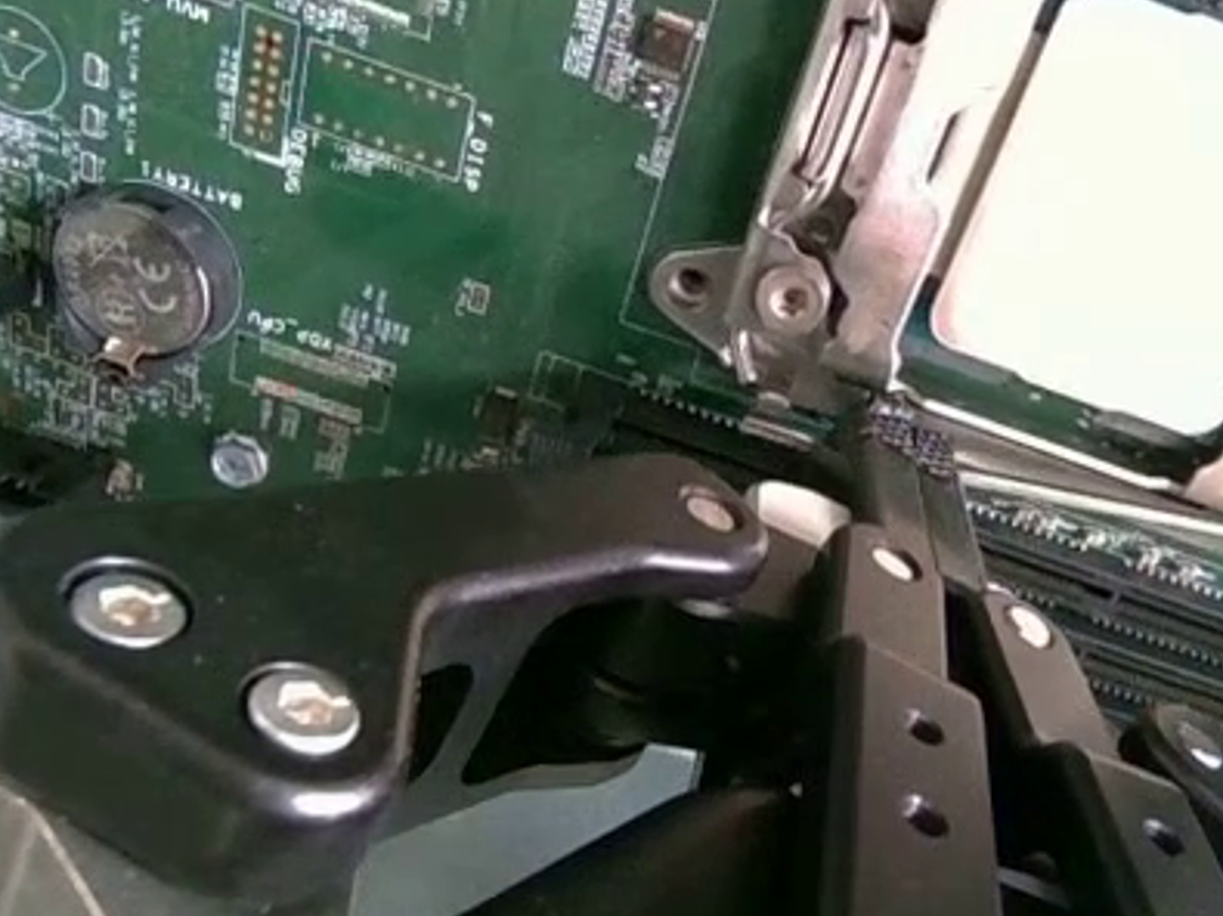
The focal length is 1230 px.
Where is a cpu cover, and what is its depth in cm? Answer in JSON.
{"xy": [871, 103], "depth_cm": 13.5}
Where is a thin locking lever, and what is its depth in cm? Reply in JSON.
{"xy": [1181, 524], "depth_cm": 16.1}
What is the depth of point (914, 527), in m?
0.135
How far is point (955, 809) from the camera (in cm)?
8.7
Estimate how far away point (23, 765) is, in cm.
7.0
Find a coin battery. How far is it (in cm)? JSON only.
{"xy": [137, 273], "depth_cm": 15.2}
